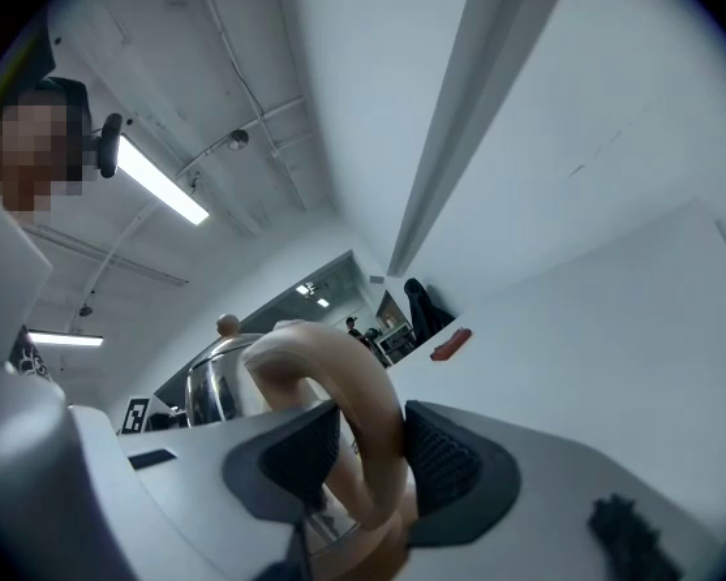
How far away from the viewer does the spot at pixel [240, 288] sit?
113.9 inches
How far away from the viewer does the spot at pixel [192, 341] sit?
106.5 inches
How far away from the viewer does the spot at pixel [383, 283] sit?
123.7 inches
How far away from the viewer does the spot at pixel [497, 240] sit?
35.2 inches
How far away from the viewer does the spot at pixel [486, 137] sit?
24.1 inches
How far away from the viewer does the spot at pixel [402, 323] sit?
178.6 inches
